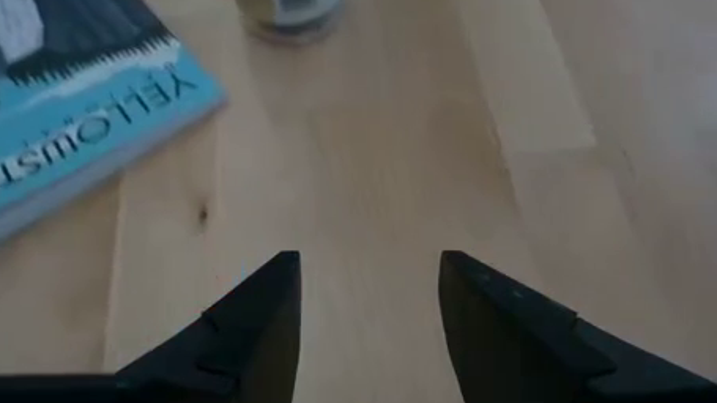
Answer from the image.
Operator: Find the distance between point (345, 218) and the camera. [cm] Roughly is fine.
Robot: It's about 22cm away.
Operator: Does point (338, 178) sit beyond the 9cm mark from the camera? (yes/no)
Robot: Yes
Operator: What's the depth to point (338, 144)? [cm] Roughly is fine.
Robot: I'd estimate 24cm.
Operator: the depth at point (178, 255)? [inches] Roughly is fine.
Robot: It's about 8in away.
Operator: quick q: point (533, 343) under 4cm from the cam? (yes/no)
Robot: No
